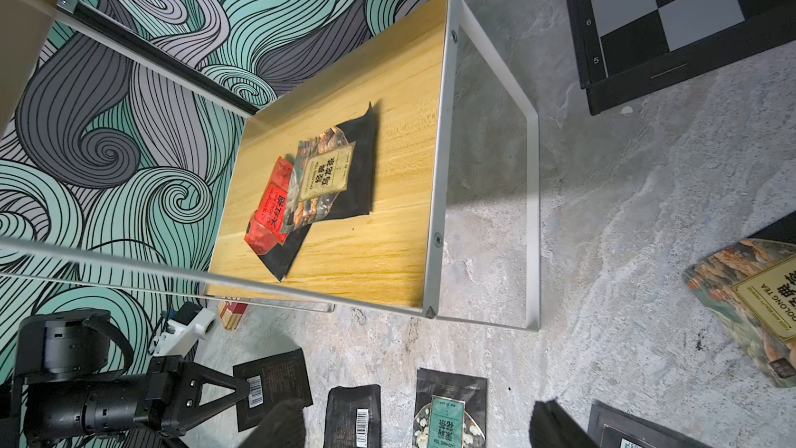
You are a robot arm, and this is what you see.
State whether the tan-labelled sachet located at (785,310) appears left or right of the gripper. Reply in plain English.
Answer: With the gripper as reference, the tan-labelled sachet located at (785,310) sits to the right.
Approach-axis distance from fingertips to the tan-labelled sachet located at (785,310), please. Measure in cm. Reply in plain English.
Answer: Only counting the approach direction, the tan-labelled sachet located at (785,310) is forward of the fingertip plane by 9.2 centimeters.
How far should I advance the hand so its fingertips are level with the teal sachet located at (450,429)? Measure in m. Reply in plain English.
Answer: The forward offset of the teal sachet located at (450,429) from the gripper's fingertips along the approach axis is 0.133 meters.
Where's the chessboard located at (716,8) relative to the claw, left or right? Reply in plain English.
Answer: With the gripper as reference, the chessboard located at (716,8) sits to the right.
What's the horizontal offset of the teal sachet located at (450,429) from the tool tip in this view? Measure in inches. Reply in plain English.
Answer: For the fingers to line up with the teal sachet located at (450,429), the hand should shift 1.4 inches to the right.
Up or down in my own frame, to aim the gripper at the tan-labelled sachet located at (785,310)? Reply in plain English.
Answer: For pointing at the tan-labelled sachet located at (785,310), the required vertical shift in the end effector's frame is down.
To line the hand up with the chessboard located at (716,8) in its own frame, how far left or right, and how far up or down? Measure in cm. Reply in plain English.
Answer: Aligning the claw with the chessboard located at (716,8) in the tool frame takes 20.7 centimeters to the right and 12.0 centimeters up.
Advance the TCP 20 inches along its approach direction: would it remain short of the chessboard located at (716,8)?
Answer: No.
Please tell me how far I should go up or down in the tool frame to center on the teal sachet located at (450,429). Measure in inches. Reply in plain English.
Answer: The TCP, moving up or down in gripper coordinates to center on the teal sachet located at (450,429), needs to go 7.9 inches down.
